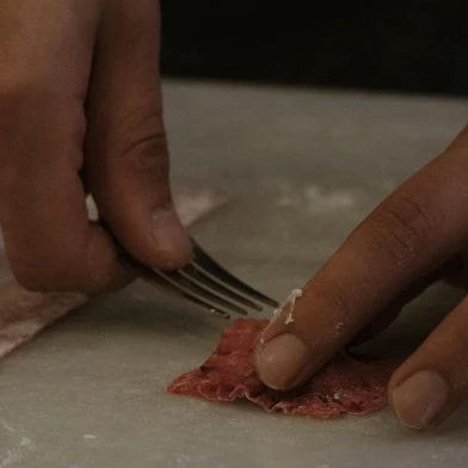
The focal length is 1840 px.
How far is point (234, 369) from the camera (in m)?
0.483
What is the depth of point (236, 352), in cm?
49.3
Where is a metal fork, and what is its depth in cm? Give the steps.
Position in the image: (204, 284)
Edge pixels: (119, 250), (275, 308)
Apparent size = sqrt((275 - 119)^2 + (308 - 250)^2) = 166 px
True size: about 4.8 cm
Depth = focal length * true size / apparent size = 1840 * 4.8 / 166 = 53.2 cm
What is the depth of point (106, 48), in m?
0.530
